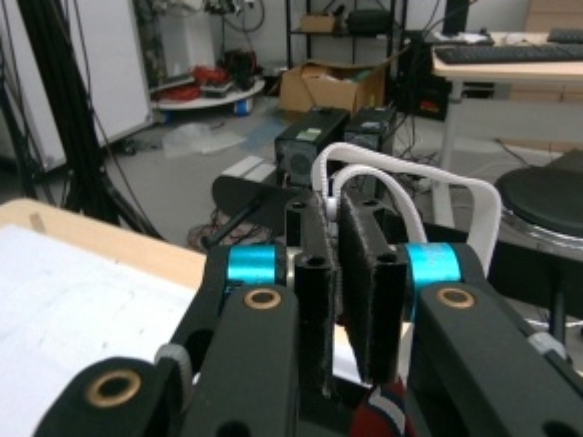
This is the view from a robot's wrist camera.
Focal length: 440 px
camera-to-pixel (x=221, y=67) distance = 3.07 metres.
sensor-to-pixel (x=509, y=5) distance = 2.28 metres.
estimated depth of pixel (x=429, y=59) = 2.51 metres.
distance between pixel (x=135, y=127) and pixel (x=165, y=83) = 0.63 metres.
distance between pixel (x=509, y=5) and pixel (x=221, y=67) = 1.83 metres.
